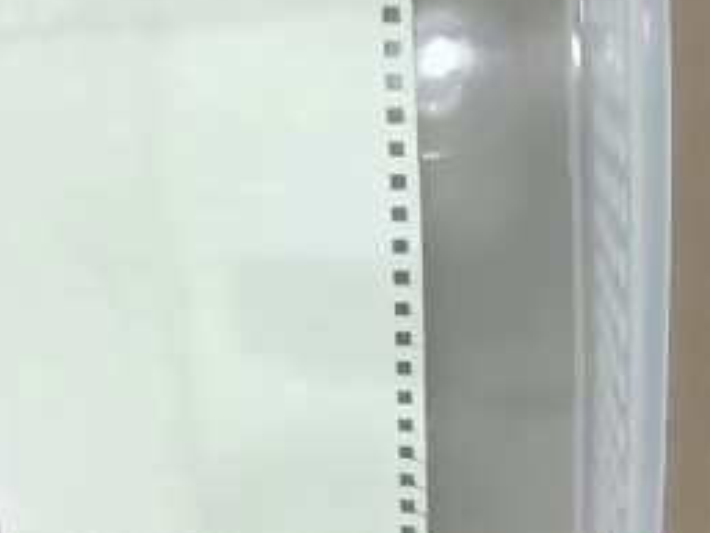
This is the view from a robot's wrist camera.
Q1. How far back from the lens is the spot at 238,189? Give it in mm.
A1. 262mm

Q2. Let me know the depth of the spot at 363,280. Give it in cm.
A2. 26.4cm

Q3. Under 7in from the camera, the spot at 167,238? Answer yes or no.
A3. no

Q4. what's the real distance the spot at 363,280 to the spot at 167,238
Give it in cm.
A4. 5.5cm

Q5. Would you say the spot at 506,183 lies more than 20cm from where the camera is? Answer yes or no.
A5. yes

